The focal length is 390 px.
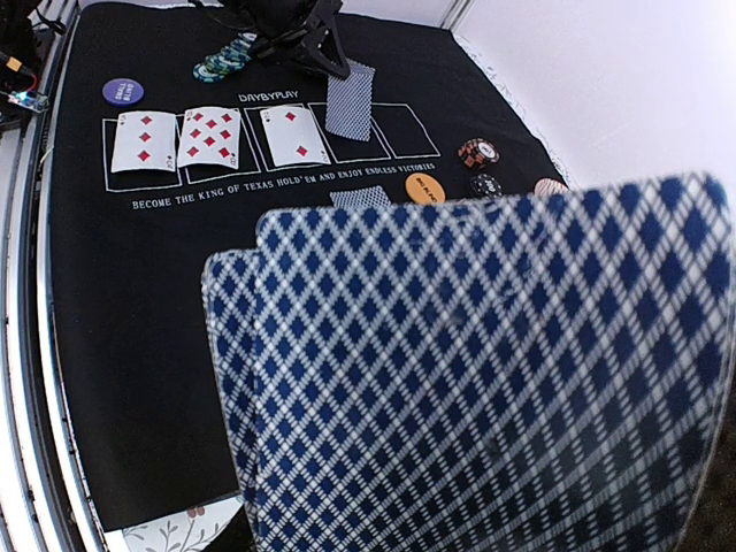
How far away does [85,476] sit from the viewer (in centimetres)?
17.6

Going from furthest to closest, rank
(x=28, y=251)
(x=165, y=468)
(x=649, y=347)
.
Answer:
(x=28, y=251), (x=165, y=468), (x=649, y=347)

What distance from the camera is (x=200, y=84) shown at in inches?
14.93

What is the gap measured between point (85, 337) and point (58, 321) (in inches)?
0.98

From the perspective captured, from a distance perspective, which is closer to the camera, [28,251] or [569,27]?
[28,251]

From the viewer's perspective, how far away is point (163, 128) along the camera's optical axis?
0.328 m

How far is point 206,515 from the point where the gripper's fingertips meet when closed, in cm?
19.7

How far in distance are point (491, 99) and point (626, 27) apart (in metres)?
0.271

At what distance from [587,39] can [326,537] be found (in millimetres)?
724

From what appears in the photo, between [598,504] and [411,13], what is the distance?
0.862m

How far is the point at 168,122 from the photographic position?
33.5cm

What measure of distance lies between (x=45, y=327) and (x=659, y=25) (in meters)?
0.803

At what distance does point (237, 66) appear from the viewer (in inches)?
15.77

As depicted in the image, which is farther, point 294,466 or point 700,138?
point 700,138

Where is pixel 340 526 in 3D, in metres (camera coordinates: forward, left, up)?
(0.052, 0.004, -0.039)

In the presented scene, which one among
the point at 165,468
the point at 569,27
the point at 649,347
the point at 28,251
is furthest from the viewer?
the point at 569,27

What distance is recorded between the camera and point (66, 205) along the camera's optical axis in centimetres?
24.8

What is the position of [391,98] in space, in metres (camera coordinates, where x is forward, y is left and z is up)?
(0.491, -0.029, 0.236)

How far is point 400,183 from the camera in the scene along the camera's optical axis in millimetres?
419

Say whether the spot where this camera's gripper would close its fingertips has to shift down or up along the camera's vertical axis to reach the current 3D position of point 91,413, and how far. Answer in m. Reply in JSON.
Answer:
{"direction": "down", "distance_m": 0.037}

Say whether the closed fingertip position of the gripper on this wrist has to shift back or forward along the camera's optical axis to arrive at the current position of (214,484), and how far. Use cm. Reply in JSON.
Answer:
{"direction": "forward", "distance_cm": 12.9}

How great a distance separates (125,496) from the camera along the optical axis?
0.603 ft

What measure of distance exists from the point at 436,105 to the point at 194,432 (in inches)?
19.88

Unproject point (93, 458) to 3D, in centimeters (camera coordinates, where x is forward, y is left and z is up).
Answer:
(18.5, 17.4, -11.6)

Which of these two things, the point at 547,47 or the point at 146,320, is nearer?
the point at 146,320

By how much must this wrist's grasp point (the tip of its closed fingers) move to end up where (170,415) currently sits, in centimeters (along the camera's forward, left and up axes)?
(13.5, 13.5, -4.3)

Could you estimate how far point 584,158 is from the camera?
57.1cm
